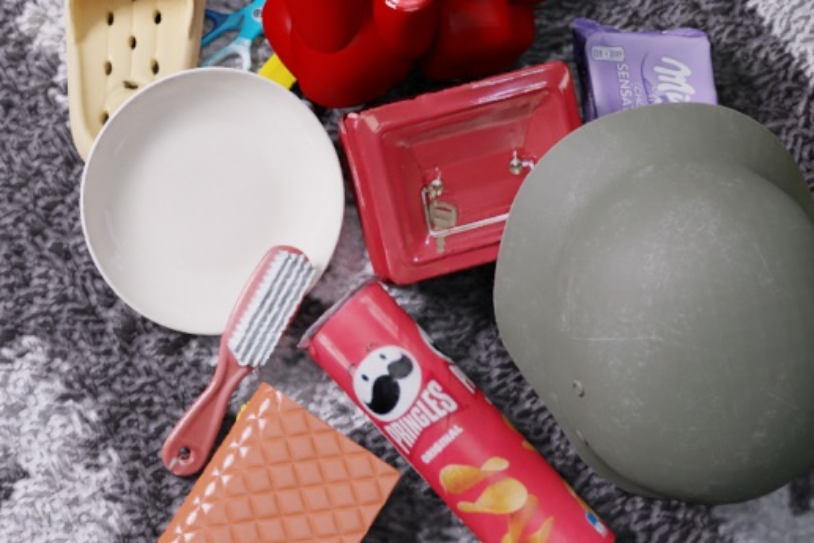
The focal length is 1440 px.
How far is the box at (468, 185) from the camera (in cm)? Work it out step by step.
Opposite edges: (351, 183), (580, 124)
Real size across the view ≈ 16.4 cm
Apparent size = √((580 − 351)² + (183 − 124)²) = 236 px
Depth = focal length × real size ÷ apparent size = 1440 × 16.4 ÷ 236 = 100.1 cm
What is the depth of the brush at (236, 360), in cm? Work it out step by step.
Opposite edges: (300, 251), (169, 470)
Real size across the view ≈ 17.1 cm
Apparent size = √((300 − 169)² + (470 − 251)²) = 255 px
Depth = focal length × real size ÷ apparent size = 1440 × 17.1 ÷ 255 = 96.6 cm
